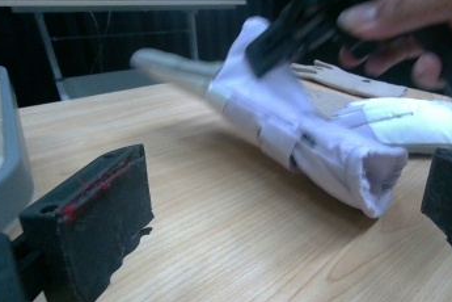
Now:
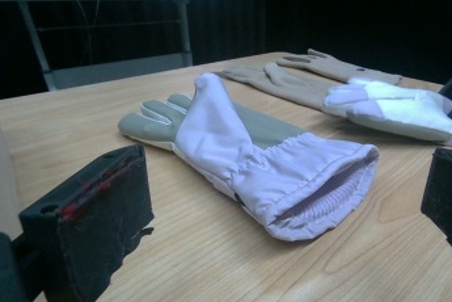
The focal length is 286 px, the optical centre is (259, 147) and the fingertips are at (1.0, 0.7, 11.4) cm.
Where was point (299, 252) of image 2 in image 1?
[306, 259]
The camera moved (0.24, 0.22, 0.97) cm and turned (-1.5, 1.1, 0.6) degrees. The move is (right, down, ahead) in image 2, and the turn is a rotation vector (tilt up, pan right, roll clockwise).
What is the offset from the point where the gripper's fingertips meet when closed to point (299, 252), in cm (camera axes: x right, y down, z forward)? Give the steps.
In image 1: (306, 259)
Lens distortion: small
Corrected for the turn = (306, 259) rotated by (1.5, -1.1, -0.6) degrees = (301, 250)
Parallax in x = 301 − 299 = 2 px, too small to triangulate
Estimated depth ≈ 16.6 cm
Right of the camera = (x − centre x) × depth / focal length = (299 − 259) × 16.6 / 286 = 2.3 cm
Down from the camera = (y − centre y) × depth / focal length = (252 − 147) × 16.6 / 286 = 6.1 cm
From the fingertips = (right, down, depth) − fingertips = (2.3, 6.1, 16.6) − (1.0, 0.7, 11.4) = (1.3, 5.4, 5.2) cm
Would the fingertips close on that exact spot? no
